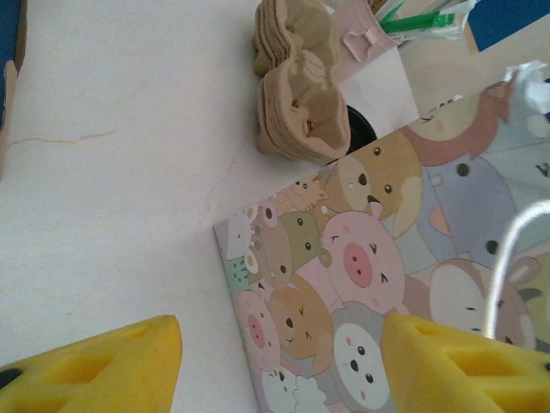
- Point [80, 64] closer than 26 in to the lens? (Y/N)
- Y
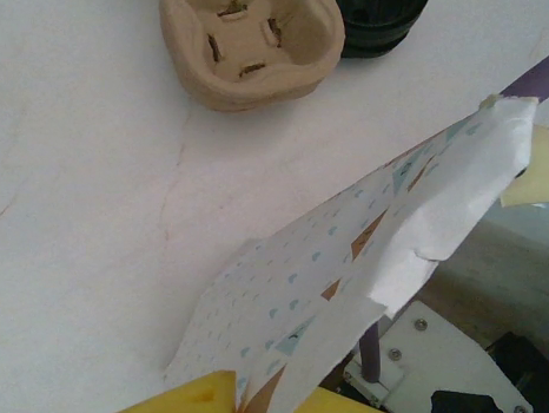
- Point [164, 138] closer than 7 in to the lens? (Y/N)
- N
